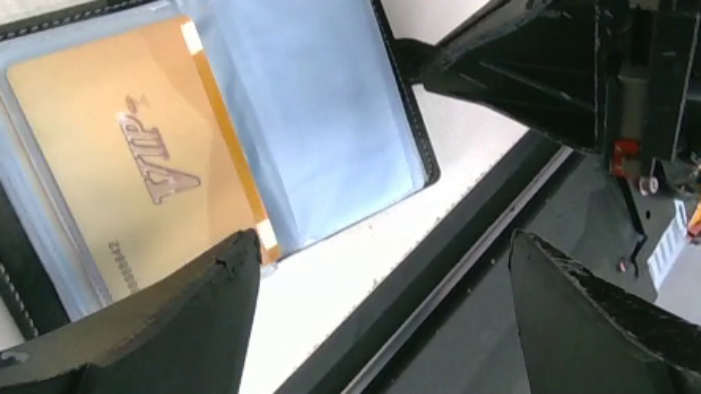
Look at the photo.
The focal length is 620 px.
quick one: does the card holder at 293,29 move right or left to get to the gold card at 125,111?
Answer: left
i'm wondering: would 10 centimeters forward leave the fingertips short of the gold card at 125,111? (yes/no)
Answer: no
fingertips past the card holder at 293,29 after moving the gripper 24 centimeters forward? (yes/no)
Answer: yes
